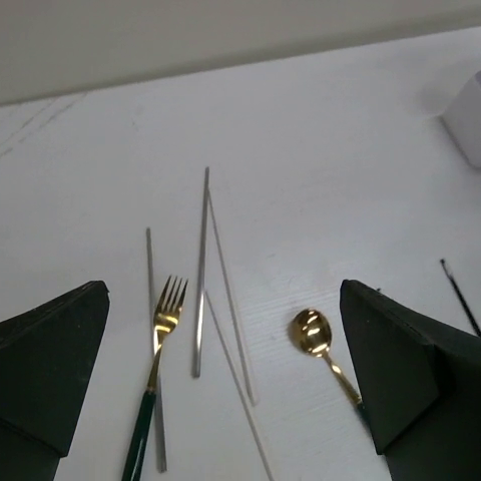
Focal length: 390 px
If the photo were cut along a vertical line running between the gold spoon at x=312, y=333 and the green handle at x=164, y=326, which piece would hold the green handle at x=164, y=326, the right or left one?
Left.

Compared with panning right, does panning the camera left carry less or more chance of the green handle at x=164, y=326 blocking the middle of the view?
More.

